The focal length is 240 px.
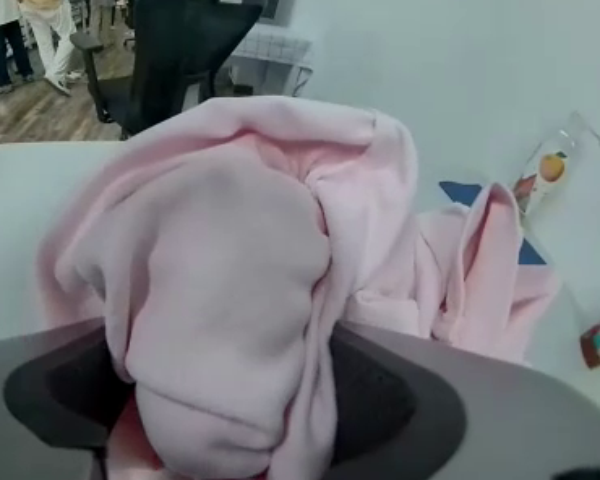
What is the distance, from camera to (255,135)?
0.289 ft

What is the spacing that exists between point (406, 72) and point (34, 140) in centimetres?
232.8

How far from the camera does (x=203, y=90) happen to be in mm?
849

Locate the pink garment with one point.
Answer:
(219, 300)

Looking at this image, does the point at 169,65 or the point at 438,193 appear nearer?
the point at 438,193

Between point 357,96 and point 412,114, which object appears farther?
point 357,96

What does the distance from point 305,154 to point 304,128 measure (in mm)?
11

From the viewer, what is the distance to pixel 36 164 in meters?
0.163

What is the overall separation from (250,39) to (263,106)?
4.619 feet

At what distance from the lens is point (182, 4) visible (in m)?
0.431

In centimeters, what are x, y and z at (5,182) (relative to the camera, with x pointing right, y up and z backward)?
(-31.4, 5.4, -13.8)

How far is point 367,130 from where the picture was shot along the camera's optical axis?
0.323 ft

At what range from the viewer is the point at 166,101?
2.518ft

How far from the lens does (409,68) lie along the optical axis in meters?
0.675

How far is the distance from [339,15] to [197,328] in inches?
54.18

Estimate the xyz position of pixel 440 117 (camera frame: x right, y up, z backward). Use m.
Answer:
(0.412, 0.325, -0.627)

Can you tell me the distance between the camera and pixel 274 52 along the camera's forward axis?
1149 mm

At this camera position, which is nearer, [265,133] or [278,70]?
[265,133]
